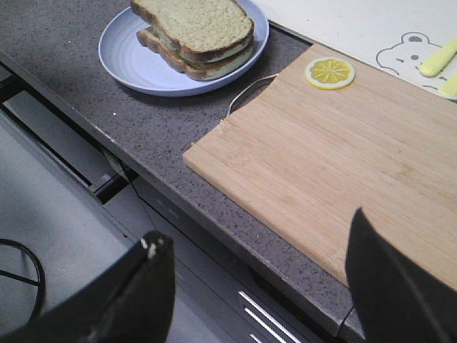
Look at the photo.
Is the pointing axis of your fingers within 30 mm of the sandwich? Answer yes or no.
No
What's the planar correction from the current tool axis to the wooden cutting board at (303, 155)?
50 mm to the right, 72 mm down
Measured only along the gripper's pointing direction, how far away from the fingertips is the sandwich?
Around 396 mm
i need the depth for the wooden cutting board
Around 391 mm
